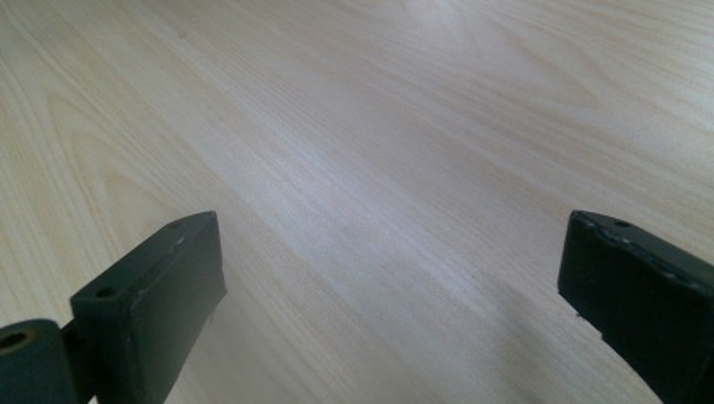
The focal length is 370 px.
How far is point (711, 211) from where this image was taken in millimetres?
131

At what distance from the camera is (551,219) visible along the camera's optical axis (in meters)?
0.136

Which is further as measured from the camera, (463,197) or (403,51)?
(403,51)

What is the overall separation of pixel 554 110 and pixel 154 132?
18.8 cm

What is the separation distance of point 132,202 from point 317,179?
0.085 metres

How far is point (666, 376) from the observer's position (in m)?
0.069

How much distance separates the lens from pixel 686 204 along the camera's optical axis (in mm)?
133

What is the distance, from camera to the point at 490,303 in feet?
0.411

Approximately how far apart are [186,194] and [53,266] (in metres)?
0.062

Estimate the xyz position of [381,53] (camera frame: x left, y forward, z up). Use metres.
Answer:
(-0.013, 0.187, 0.077)

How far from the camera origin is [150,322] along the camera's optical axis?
64 millimetres

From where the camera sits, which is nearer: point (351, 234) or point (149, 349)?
point (149, 349)

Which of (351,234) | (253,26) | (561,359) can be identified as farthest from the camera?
(253,26)

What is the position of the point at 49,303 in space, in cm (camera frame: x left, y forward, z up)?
(12.3, 14.6, -4.1)

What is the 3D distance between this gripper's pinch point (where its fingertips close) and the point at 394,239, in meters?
0.029

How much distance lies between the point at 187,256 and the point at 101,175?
0.426 feet

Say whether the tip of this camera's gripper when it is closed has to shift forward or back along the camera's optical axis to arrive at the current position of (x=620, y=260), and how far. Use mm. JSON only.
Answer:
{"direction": "back", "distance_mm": 36}

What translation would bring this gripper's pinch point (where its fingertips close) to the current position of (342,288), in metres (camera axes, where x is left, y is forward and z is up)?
(0.014, 0.022, -0.023)

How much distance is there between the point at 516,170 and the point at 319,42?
12.2 centimetres

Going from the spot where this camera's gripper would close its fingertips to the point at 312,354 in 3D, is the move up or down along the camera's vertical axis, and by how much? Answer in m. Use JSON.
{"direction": "down", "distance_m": 0.044}

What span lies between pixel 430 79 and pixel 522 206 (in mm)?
75

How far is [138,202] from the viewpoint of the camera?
16.3cm

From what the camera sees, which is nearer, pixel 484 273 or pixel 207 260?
pixel 207 260

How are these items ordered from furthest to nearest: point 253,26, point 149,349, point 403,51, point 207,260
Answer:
point 253,26
point 403,51
point 207,260
point 149,349

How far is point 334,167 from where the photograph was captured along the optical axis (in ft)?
0.519

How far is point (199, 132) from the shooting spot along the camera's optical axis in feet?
0.581

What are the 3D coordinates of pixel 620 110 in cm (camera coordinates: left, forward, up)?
(-11.3, 15.4, 3.9)
